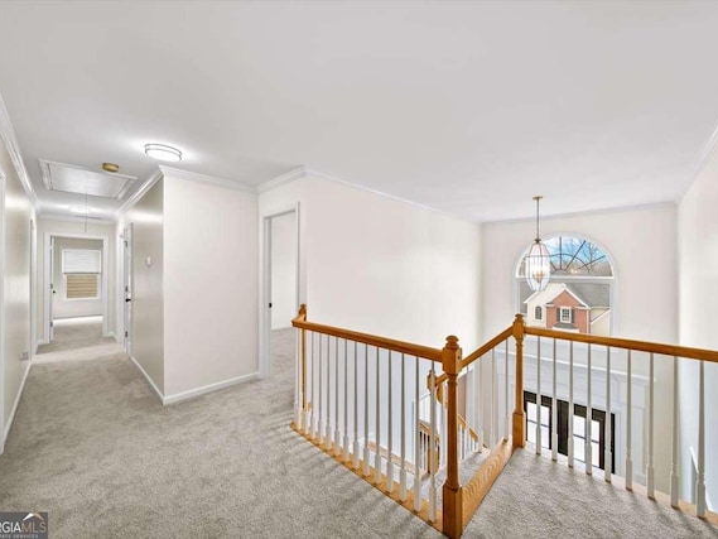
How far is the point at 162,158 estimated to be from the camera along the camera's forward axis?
280 centimetres

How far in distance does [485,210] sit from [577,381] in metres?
3.26

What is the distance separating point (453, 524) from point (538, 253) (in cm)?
380

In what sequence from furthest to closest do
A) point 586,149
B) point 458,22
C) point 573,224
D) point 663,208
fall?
point 573,224
point 663,208
point 586,149
point 458,22

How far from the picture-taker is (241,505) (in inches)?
70.8

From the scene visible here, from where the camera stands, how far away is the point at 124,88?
1795 millimetres

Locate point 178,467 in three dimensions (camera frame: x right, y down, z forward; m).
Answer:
(-1.19, 1.31, 2.14)

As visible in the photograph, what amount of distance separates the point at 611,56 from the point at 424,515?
2.47 meters

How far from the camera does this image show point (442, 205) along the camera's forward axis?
15.1ft

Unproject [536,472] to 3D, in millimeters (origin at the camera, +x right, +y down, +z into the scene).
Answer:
(1163, 1320, 2006)

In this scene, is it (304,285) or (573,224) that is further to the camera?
(573,224)

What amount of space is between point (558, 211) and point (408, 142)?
3.73 metres

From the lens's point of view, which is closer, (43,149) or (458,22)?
(458,22)

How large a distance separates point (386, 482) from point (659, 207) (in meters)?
5.30

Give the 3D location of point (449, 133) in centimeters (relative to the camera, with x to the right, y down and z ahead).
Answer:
(66, -98, 226)

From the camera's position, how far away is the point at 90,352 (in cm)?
503

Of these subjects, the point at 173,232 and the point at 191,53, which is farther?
the point at 173,232

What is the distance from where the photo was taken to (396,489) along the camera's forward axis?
6.19 feet

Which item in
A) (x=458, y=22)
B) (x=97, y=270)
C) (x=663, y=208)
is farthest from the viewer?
(x=97, y=270)

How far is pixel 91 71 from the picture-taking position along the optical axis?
165cm

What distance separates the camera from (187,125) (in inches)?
87.5

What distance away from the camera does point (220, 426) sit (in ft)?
8.82

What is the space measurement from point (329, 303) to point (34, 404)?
294cm
